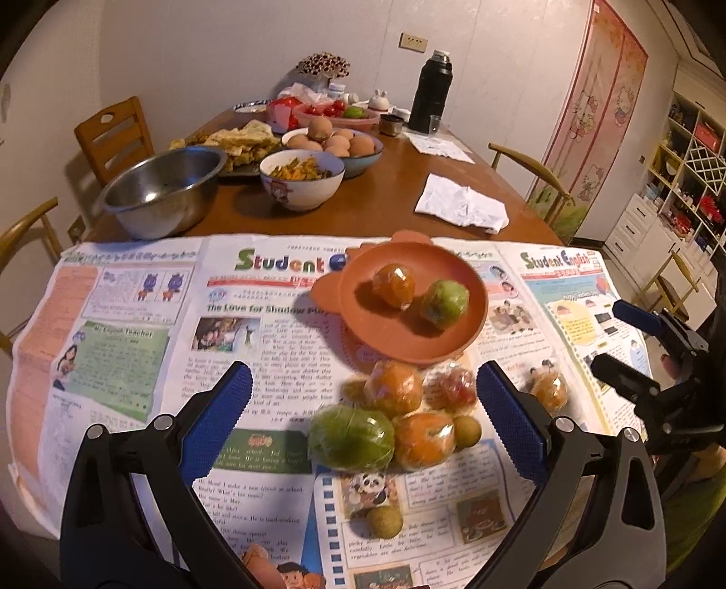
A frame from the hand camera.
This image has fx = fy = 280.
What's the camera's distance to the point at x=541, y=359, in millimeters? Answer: 246
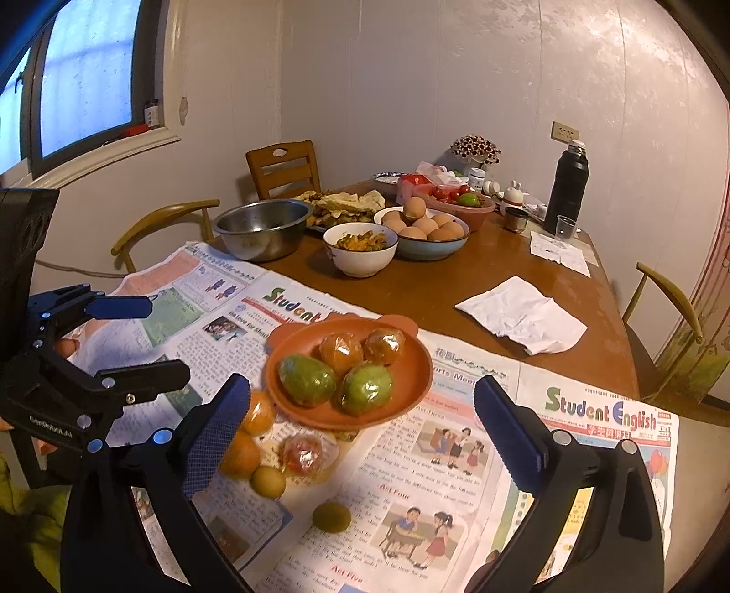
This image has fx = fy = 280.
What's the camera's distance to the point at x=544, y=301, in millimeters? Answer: 389
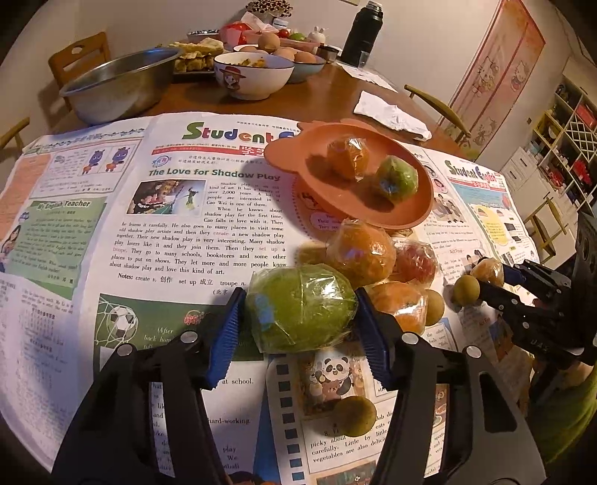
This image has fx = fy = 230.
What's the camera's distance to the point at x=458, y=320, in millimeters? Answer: 149
